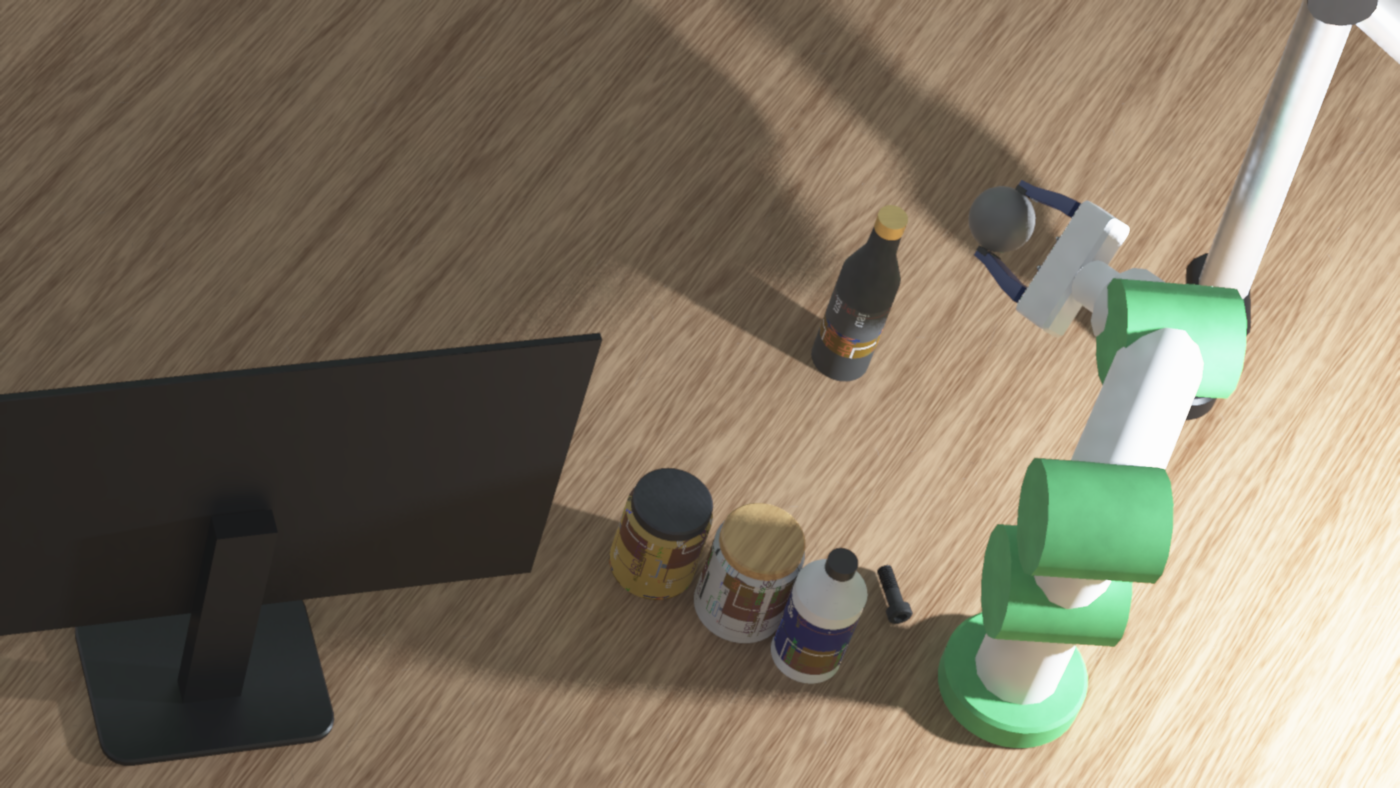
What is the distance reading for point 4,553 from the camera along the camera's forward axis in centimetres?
404.1

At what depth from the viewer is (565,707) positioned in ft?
14.34

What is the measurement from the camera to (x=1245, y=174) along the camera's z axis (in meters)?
4.46

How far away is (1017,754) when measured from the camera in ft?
14.58

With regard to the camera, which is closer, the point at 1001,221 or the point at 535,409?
the point at 535,409

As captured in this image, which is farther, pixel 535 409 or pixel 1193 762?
pixel 1193 762

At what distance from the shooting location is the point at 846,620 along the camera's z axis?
436.2 centimetres

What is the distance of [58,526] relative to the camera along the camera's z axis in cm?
402.9

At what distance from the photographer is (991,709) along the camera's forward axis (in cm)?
442.5

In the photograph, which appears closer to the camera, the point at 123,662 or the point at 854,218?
the point at 123,662

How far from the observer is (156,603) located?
417.4 cm

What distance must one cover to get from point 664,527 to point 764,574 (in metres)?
0.10

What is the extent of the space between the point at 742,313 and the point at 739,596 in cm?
41.0

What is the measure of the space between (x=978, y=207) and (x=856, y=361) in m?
0.20

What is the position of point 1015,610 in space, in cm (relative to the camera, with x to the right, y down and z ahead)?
(29.2, 20.0, 428.9)

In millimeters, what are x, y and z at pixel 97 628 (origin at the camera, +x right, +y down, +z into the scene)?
(-559, 218, 4307)

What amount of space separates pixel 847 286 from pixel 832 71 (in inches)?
16.56

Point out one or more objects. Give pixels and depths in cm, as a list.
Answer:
- jar [750,573]: 436.3 cm
- bottle [820,618]: 435.7 cm
